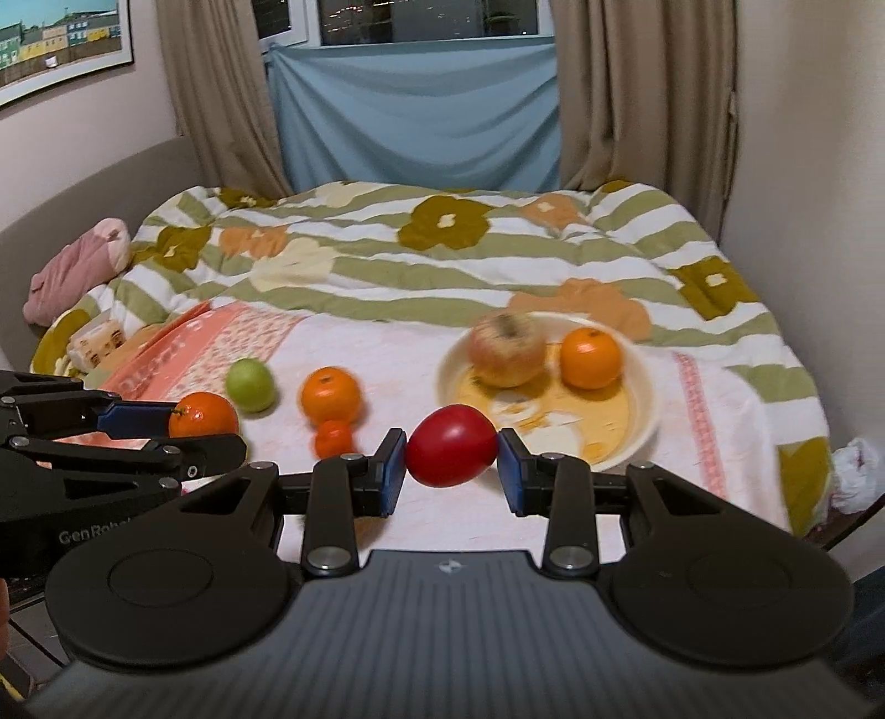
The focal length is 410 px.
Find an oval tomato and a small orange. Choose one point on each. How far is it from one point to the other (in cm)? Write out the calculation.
Oval tomato: pixel (453, 445), depth ≈ 12.9 cm
Small orange: pixel (591, 363), depth ≈ 34.3 cm
Gap in the image plane ≈ 12.4 cm
Depth gap = 34.3 − 12.9 = 21.4 cm
Straight-line distance = √(gap in the image plane² + depth gap²) = √(12.4² + 21.4²) = 24.7 cm
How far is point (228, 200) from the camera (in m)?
1.341
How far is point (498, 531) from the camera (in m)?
0.271
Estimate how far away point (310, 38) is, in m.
1.250
